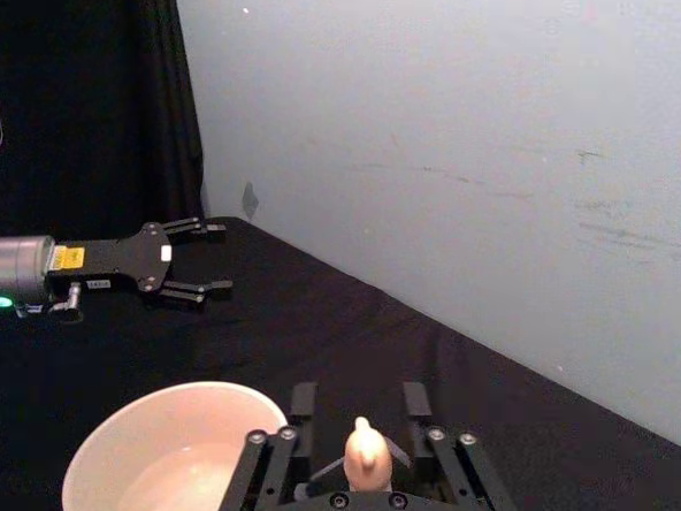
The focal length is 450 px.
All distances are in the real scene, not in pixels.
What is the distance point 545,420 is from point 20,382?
49.8cm

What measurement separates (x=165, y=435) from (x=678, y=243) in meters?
0.405

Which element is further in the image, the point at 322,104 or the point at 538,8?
the point at 322,104

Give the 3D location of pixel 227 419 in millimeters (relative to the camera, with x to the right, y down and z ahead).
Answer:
(-85, 122, 336)

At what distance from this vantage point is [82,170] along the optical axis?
91.5 cm

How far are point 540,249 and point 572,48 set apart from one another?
0.173 metres

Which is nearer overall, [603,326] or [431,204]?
[603,326]

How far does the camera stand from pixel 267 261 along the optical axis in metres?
0.721

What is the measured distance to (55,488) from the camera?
329 millimetres

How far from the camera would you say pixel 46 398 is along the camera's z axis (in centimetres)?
42.0

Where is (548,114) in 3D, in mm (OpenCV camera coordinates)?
(178, -121, 388)

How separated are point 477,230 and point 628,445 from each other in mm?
231

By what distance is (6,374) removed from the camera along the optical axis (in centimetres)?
45.2

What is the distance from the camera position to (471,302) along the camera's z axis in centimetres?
50.8

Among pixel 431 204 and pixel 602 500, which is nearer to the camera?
pixel 602 500

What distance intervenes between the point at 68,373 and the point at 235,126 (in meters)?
0.537

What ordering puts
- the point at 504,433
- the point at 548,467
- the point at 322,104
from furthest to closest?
the point at 322,104, the point at 504,433, the point at 548,467

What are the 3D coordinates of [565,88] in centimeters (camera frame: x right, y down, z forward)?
(18.5, -13.8, 37.2)

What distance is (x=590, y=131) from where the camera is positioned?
36.5 centimetres

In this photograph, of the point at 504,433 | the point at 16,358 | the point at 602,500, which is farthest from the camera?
the point at 16,358

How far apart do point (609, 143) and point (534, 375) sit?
8.93 inches

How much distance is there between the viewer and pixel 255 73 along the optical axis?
0.738 meters

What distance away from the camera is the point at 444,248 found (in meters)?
0.520
